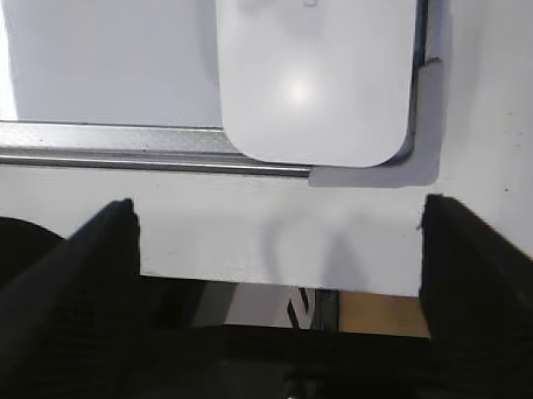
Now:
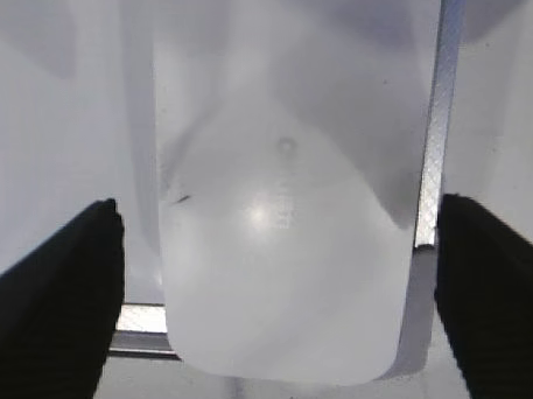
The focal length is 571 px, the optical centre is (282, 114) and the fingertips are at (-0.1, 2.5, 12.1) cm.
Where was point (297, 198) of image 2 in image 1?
out of view
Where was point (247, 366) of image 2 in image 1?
[285, 147]
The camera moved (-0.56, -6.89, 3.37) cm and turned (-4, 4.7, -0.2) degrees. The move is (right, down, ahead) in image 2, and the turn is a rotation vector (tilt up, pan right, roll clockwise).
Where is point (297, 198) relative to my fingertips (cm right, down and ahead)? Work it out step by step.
Match in image 1: out of view, so can't triangulate
Depth: about 13.0 cm
Right of the camera = (x - centre x) * depth / focal length = (297 - 282) * 13.0 / 571 = 0.3 cm
Down from the camera = (y - centre y) * depth / focal length = (198 - 114) * 13.0 / 571 = 1.9 cm
From the fingertips = (right, down, depth) - fingertips = (0.3, 1.9, 13.0) - (-0.1, 2.5, 12.1) = (0.4, -0.6, 0.9) cm
Would closing now pinch that exact spot? maybe
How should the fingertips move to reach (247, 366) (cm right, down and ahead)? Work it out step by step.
Match in image 1: (285, 147)
Lens distortion: small
With the camera's turn undone = (285, 147) rotated by (4, -4.7, 0.2) degrees = (238, 107)
Disparity in y = 107 - 366 = -259 px
Pixels from centre = 107 - 114 = -7 px
Depth = (focal length * move down - pixels from centre * move ahead) / disparity = (571 * (-6.89) - (-7) * 3.37) / (-259) = (-3934.19 - (-23.59)) / (-259) = -3910.6 / (-259) = 15.1 cm
Right of the camera = (x - centre x) * depth / focal length = (247 - 282) * 15.1 / 571 = -0.9 cm
Down from the camera = (y - centre y) * depth / focal length = (366 - 114) * 15.1 / 571 = 6.7 cm
From the fingertips = (right, down, depth) - fingertips = (-0.9, 6.7, 15.1) - (-0.1, 2.5, 12.1) = (-0.8, 4.2, 3.0) cm
Would closing now pinch that exact spot? no
